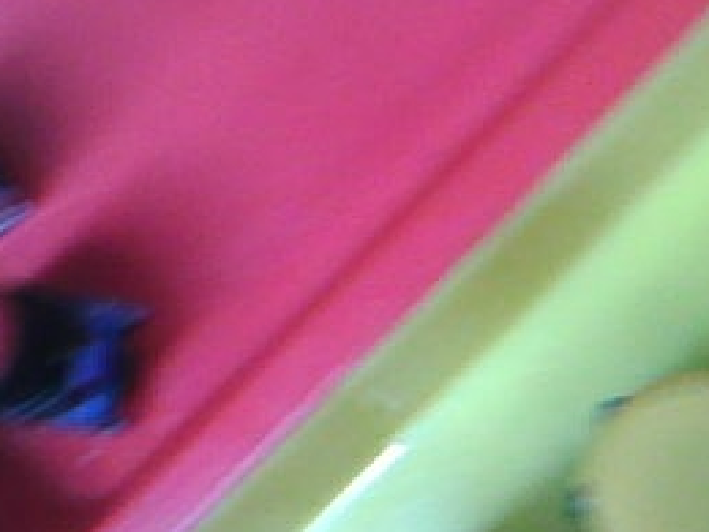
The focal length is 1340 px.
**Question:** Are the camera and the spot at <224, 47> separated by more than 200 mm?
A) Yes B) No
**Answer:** A) Yes

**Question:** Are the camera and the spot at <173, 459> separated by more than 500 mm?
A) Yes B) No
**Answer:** B) No

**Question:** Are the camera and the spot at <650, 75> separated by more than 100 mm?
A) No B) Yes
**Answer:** B) Yes

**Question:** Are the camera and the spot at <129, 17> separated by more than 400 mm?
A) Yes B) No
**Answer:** B) No

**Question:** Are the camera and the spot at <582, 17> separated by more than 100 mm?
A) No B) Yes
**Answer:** B) Yes

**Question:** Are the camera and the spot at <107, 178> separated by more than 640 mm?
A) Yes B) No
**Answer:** B) No

